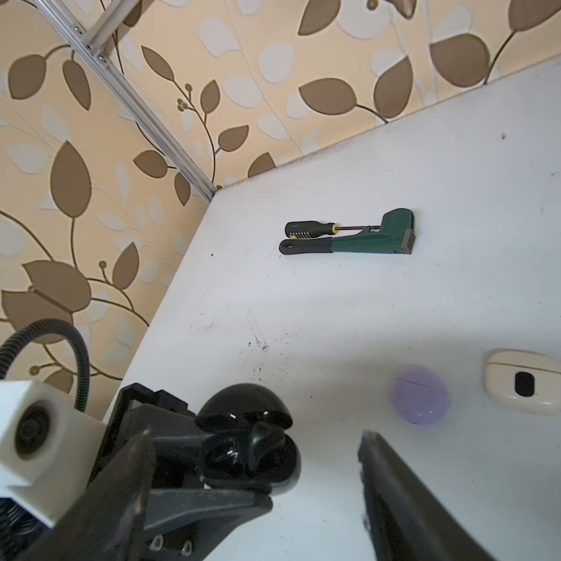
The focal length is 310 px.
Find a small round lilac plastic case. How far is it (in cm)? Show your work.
Position in the image: (420, 400)
Endpoints: (400, 414), (437, 376)
Size in pixels = √((437 − 400)² + (414 − 376)²) = 53 px
Actual size ≈ 5.1 cm
Depth = focal length × actual size / size in pixels = 310 × 5.1 / 53 = 29.8 cm
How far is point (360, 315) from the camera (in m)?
0.40
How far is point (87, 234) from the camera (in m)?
0.69
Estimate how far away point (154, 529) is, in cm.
15.1
